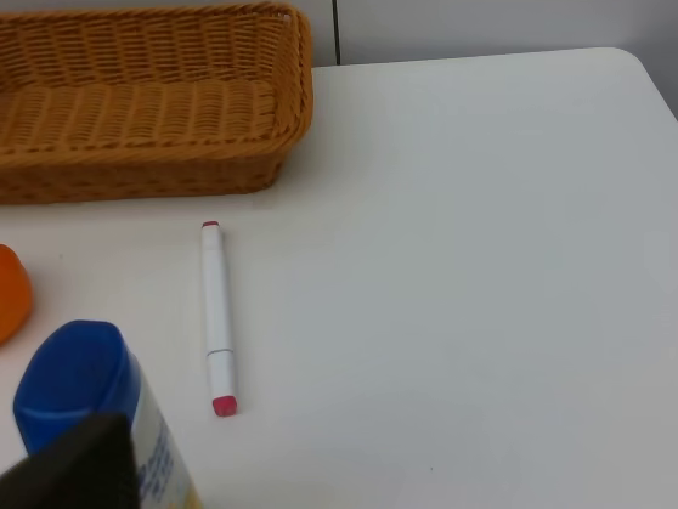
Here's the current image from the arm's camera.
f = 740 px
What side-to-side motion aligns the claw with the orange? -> 0.217 meters left
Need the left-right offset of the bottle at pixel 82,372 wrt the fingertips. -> 0.103 meters left
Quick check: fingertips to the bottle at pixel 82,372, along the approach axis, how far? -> 0.120 meters
